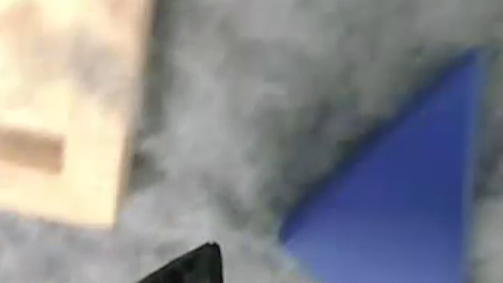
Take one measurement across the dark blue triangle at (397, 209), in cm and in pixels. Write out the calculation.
Actual size ≈ 3.1 cm
Opposite edges: (298, 202), (468, 215)
Size in pixels = √((468 − 298)² + (215 − 202)²) = 170 px
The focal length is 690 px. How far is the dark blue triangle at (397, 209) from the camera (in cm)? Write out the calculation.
Distance from the camera = focal length × actual size ÷ size in pixels = 690 × 3.1 ÷ 170 = 12.6 cm
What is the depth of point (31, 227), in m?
0.136
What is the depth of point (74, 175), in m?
0.121
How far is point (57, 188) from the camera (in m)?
0.122
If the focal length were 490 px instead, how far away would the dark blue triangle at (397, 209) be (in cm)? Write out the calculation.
Distance from the camera = focal length × actual size ÷ size in pixels = 490 × 3.1 ÷ 170 = 8.9 cm
